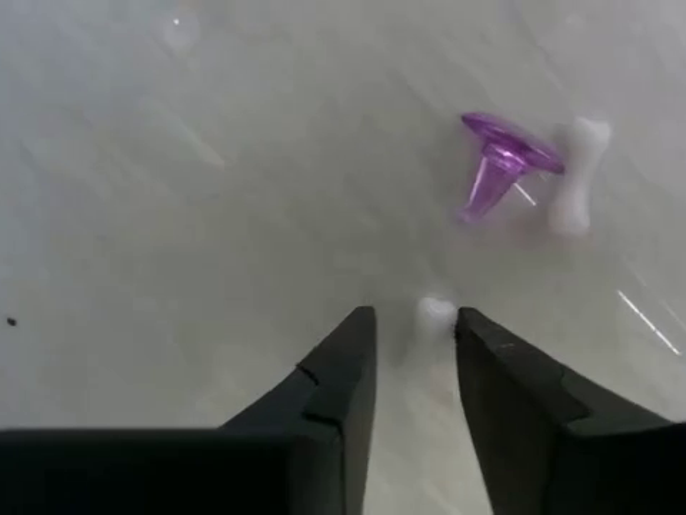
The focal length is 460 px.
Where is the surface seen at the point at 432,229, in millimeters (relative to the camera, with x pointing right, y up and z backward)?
(21, 6, -105)

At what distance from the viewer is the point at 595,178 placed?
3.94 inches

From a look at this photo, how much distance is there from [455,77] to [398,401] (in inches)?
2.99

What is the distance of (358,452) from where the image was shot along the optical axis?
2.96 inches

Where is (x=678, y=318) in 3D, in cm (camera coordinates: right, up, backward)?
(8.1, -1.5, -10.5)

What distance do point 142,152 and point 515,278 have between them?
3.48 inches

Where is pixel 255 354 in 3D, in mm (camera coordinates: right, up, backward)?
(-21, -23, -113)

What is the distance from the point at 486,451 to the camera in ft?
0.276

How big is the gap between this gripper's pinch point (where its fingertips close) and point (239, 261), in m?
0.046

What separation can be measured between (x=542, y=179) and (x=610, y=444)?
0.067 meters

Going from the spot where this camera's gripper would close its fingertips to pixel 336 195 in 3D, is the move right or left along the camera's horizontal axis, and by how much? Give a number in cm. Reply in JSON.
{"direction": "left", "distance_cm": 2.1}

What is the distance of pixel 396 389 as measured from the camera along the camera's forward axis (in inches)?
4.44

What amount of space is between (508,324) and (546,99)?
5.2cm

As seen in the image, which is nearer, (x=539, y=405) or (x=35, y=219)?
(x=539, y=405)

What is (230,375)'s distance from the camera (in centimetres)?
11.5

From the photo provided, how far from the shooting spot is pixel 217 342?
0.113 metres

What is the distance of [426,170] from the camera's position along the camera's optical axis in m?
0.102

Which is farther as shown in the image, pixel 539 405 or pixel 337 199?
pixel 337 199

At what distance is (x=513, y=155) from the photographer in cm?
10.0

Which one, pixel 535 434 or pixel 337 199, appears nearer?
pixel 535 434

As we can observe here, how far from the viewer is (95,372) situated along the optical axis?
11.7 cm

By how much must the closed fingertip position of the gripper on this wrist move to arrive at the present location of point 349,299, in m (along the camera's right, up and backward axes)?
(-0.018, 0.008, -0.001)

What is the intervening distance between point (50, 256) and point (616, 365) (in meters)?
0.136

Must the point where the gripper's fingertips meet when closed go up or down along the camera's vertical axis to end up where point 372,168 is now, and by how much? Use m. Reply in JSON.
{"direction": "up", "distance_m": 0.037}
